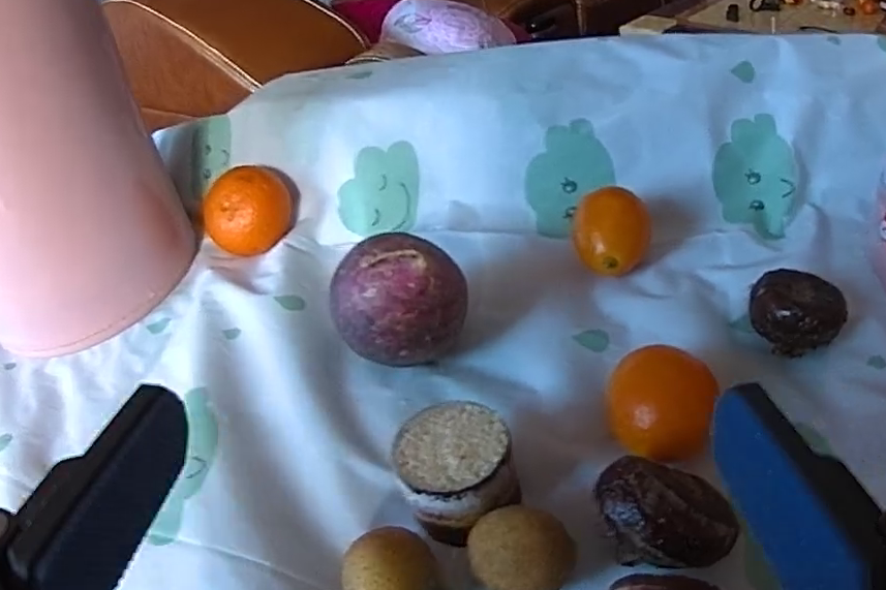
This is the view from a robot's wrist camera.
Tracing a straight line with your finger from the purple passion fruit at (x=399, y=300) toward the kumquat, do you move left or right?
(A) right (B) left
A
To tow the pink kettle farther from the dark wrinkled passion fruit at (x=797, y=312), which way should the robot drag it, left or right?
(A) left (B) right
A
After turning the picture upside down, would the pink kettle end up nearer the bottom edge than the kumquat?
(A) no (B) yes
B
To touch the purple passion fruit at (x=399, y=300) and then the dark wrinkled passion fruit at (x=797, y=312), should the gripper travel to the left or right?
(A) left (B) right
B
Reading across the image the way English is read, which one comes later, the kumquat or the pink kettle?
(A) the pink kettle (B) the kumquat
B
If this image were a map with north pointing down, which of the kumquat or the pink kettle would lie further north?
(A) the kumquat (B) the pink kettle
A
